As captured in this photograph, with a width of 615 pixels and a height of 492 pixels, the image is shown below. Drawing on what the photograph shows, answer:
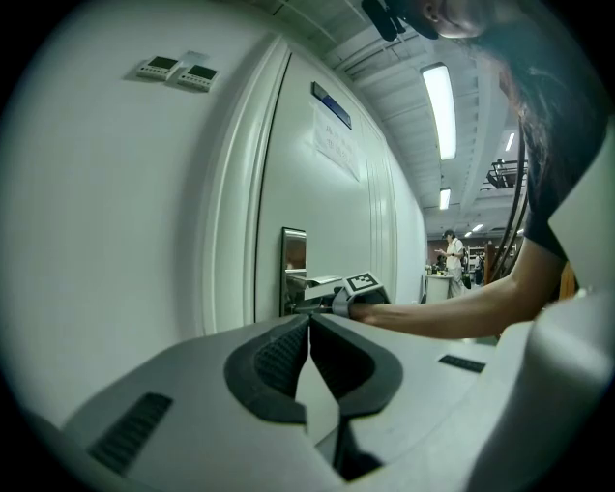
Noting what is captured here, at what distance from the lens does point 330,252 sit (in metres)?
0.459

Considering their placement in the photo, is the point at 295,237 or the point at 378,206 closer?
the point at 295,237

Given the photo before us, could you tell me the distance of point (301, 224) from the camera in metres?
0.380

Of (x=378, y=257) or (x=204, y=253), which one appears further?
(x=378, y=257)

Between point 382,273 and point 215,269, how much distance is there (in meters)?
0.819

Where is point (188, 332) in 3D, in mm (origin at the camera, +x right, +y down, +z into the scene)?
(-209, 154, 191)

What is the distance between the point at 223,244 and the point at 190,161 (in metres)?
0.167

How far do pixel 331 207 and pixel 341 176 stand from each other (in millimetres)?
159

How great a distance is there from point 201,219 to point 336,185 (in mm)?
432

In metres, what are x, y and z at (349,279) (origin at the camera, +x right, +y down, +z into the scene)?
(0.087, 0.071, 0.293)

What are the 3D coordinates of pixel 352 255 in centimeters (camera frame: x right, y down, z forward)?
(17.4, 3.8, 55.2)

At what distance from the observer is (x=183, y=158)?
191 mm

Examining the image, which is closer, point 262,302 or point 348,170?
point 262,302

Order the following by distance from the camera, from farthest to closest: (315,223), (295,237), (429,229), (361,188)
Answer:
1. (429,229)
2. (361,188)
3. (315,223)
4. (295,237)

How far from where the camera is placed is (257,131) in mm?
284

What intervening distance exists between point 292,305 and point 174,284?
251 millimetres

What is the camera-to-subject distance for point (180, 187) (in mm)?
193

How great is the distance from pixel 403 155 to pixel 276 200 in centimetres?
231.2

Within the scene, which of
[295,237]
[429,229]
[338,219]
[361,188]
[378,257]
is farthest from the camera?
[429,229]

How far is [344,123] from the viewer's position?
57.4 cm

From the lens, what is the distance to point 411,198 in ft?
5.832

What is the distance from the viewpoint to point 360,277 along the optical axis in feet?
0.944

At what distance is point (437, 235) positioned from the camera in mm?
3177
